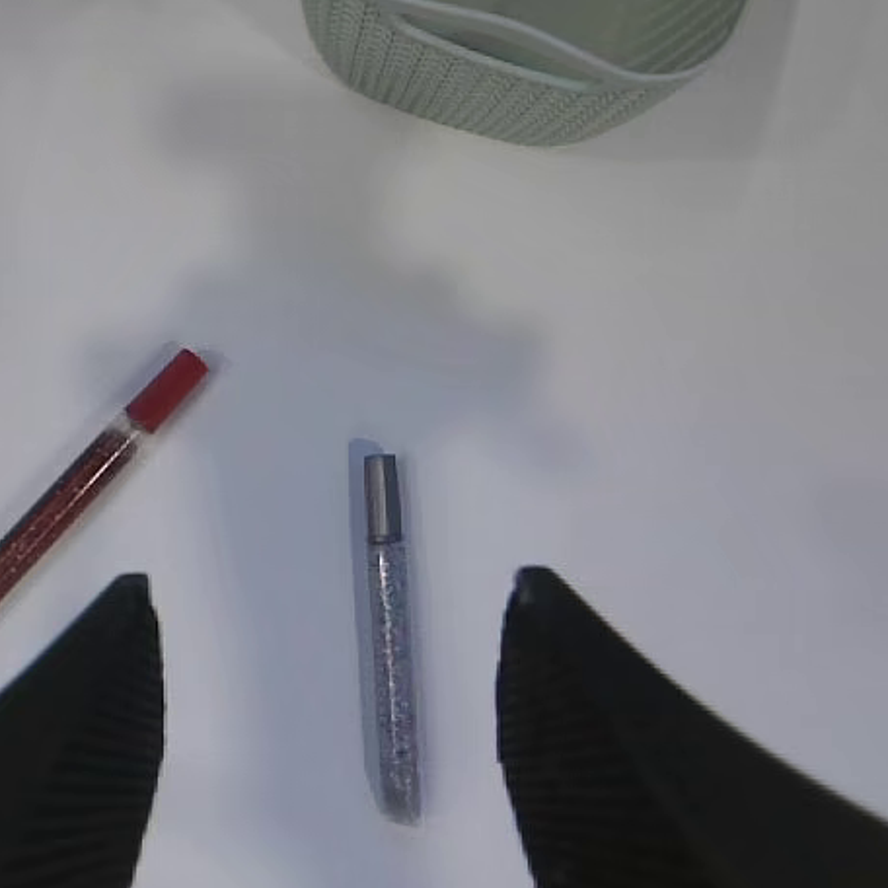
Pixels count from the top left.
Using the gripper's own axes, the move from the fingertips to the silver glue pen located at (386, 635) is 2.4cm right, 14.8cm down and 17.8cm forward.
